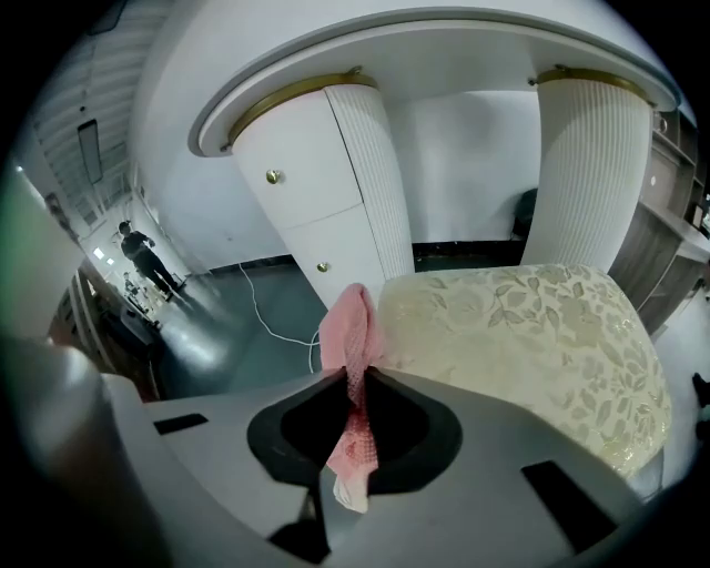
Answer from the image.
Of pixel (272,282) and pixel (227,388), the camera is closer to pixel (227,388).
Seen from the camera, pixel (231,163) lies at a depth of 0.766 m.
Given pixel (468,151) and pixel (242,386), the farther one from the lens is pixel (242,386).
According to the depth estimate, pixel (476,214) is 0.643 m from the camera.
